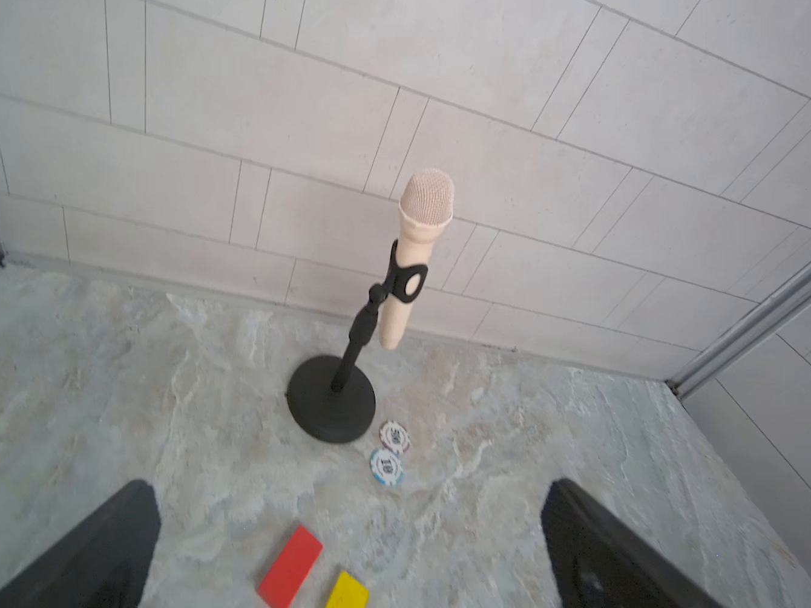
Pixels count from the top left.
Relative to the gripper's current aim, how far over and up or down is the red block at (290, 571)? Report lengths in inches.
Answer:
left by 2.1 inches, then down by 11.5 inches
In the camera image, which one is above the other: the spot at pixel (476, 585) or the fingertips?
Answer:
the fingertips
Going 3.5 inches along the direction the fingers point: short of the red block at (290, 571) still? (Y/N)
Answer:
Y
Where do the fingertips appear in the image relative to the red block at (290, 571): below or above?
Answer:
above
